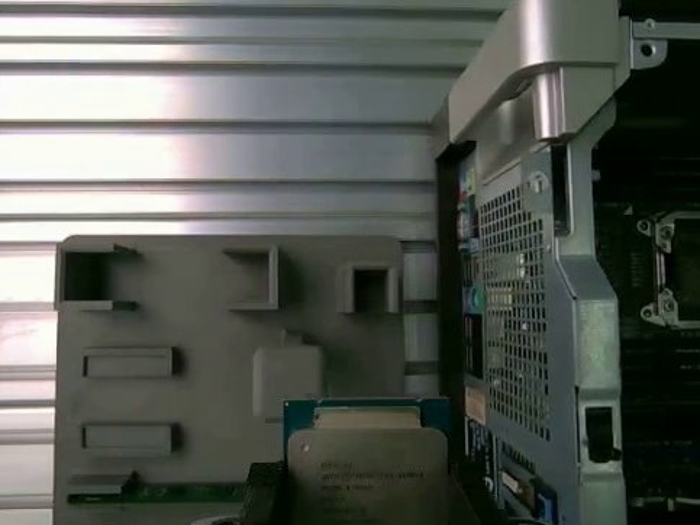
### Check if the point at column 654, row 244 is closer to camera than the cpu seen at column 367, row 503.
No.

### Which one is farther, camera-wise: the point at column 387, row 213 or the point at column 484, row 422?
point at column 387, row 213

### Depth of the point at column 460, row 270 from the viewer? Report lengths in centimetres.
36.5

### distance the cpu seen at column 367, row 503 and the point at column 160, row 370
Report lengths in centimetres.
23.2

### Estimate the camera's range to the point at column 160, row 370. Report lengths in centimetres.
34.8

### How far does the camera sit from the point at column 283, row 150? Report lengths in centimetres.
38.0

### Work out how far the point at column 21, row 524 is from the camera's viewpoint. Report lengths in centimetres.
35.0

### Quick check: how far is the point at column 654, row 244 from the point at column 283, row 150? Report lengths in centimetres.
24.7

